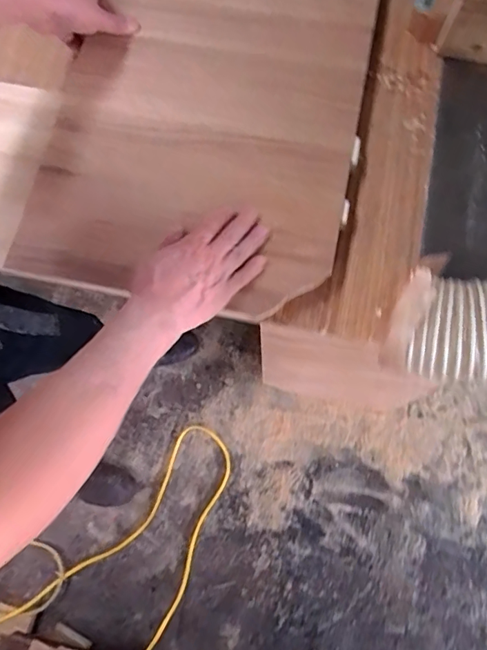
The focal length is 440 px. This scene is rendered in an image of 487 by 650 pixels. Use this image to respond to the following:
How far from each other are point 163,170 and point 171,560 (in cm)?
108.2

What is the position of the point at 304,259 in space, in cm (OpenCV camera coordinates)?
(7.3, -7.9, 50.7)

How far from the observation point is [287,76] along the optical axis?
1.780 ft

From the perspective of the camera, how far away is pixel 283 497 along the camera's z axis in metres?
1.25

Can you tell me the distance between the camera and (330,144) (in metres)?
0.51

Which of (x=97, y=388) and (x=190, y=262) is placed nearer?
(x=97, y=388)

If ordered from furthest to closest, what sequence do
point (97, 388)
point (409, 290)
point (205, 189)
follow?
point (205, 189)
point (409, 290)
point (97, 388)

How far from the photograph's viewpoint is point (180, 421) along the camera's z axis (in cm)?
128.5

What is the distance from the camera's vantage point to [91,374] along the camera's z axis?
0.37 m

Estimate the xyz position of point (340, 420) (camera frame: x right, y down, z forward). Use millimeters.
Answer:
(273, 261, 1247)

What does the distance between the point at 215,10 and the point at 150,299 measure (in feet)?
1.40

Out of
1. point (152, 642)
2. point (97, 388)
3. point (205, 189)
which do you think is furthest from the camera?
point (152, 642)

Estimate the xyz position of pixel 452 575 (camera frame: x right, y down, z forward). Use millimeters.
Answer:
(541, 639, 1185)

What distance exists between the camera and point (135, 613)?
49.08 inches

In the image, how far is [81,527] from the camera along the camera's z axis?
128.8cm

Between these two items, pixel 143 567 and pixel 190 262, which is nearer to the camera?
pixel 190 262

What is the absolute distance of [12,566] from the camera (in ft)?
4.29

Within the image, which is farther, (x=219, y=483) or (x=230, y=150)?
(x=219, y=483)

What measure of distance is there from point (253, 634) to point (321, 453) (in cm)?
46.8

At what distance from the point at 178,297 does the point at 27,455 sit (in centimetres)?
19.2

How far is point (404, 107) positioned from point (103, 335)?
478 mm

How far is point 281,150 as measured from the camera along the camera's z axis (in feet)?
1.70

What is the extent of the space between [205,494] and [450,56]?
1.17 meters
